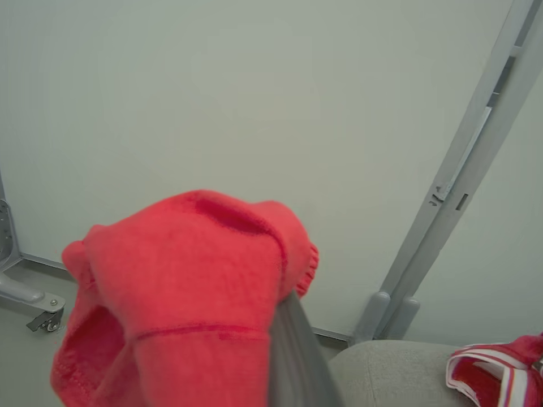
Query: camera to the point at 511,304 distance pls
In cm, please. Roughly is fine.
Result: 67
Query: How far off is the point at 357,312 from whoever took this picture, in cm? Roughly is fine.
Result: 70
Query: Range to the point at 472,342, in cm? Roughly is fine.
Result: 71
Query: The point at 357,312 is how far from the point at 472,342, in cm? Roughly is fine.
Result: 29
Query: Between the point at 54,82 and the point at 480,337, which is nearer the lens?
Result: point at 54,82
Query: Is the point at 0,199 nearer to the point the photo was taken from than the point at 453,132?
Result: No
